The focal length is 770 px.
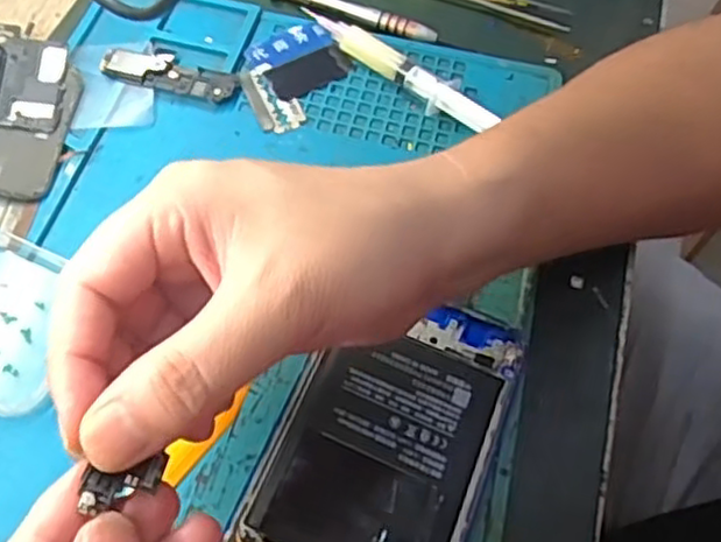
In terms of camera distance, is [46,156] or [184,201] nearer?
[184,201]

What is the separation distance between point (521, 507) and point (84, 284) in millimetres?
174

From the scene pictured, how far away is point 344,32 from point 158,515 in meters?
0.258

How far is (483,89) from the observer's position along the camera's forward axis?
379 mm

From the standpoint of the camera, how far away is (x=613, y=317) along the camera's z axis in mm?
329

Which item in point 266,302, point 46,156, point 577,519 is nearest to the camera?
point 266,302

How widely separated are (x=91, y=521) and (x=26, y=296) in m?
0.145

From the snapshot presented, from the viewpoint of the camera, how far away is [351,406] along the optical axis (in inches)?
11.49

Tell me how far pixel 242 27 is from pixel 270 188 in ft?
0.655

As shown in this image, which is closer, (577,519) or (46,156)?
(577,519)

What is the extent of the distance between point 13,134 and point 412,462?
227 millimetres

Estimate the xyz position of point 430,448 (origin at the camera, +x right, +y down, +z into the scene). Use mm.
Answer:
(23, 61, 288)

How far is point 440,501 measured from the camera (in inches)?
11.01

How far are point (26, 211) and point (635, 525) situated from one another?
452 millimetres

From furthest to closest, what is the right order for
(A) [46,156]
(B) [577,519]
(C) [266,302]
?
(A) [46,156]
(B) [577,519]
(C) [266,302]

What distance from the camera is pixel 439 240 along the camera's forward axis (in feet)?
0.733

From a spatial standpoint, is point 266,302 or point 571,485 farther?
point 571,485

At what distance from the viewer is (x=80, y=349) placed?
0.675 ft

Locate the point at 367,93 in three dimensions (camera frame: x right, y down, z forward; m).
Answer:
(0.002, -0.089, 0.374)

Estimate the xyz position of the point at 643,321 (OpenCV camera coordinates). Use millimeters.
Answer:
(203, 32, 593)

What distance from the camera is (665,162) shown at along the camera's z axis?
0.295m

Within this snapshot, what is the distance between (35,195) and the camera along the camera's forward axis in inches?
13.06

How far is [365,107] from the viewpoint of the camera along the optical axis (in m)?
0.370
